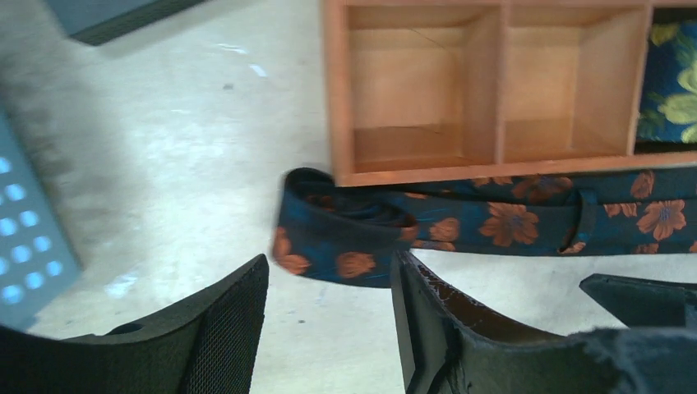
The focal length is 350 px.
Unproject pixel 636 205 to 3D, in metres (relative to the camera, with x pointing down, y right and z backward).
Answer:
(0.004, 0.209, -0.258)

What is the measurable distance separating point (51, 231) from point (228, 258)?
0.319 feet

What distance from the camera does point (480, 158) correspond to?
21.1 centimetres

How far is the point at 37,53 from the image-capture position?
0.620 feet

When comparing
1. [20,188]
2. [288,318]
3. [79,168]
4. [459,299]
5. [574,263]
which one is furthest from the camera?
[574,263]

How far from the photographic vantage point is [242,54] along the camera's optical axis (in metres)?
0.205

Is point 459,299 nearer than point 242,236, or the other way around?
point 459,299

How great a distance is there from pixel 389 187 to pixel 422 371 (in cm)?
13.9

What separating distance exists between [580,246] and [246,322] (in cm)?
24.5

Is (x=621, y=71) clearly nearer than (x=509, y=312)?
Yes

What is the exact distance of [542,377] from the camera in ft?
0.146

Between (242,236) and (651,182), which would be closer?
(242,236)

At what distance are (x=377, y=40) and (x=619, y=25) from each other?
0.462 feet

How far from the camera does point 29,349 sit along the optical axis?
0.040m

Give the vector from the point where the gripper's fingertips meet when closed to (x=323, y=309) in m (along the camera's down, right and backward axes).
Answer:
(0.053, -0.014, -0.102)

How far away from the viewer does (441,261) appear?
25.7 cm

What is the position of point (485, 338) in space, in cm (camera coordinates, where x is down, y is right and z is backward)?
(2.4, 2.3, -6.2)

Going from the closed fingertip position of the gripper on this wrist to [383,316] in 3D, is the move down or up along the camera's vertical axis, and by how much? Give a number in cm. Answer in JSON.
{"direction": "down", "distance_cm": 6.0}

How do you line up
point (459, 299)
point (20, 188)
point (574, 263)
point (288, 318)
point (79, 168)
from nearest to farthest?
point (459, 299) < point (20, 188) < point (79, 168) < point (288, 318) < point (574, 263)

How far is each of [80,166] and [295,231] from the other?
0.443ft

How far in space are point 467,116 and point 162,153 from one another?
188mm

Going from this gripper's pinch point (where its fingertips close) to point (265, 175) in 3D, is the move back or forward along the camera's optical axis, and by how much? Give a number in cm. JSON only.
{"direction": "forward", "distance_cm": 7.5}

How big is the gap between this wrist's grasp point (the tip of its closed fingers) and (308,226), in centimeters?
4.1

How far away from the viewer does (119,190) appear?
0.693ft

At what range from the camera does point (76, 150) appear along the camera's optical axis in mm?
202

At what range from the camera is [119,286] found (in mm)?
224

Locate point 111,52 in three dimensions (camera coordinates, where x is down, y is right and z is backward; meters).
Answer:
(-0.082, -0.135, -0.194)
